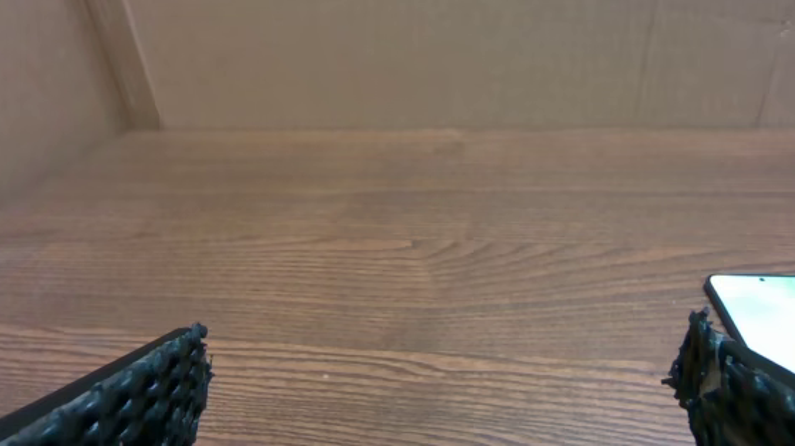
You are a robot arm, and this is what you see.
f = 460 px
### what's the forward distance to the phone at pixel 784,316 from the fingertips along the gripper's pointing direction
About 164mm, forward only.

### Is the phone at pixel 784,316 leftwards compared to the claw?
no

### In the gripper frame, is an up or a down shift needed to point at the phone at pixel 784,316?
Go down.

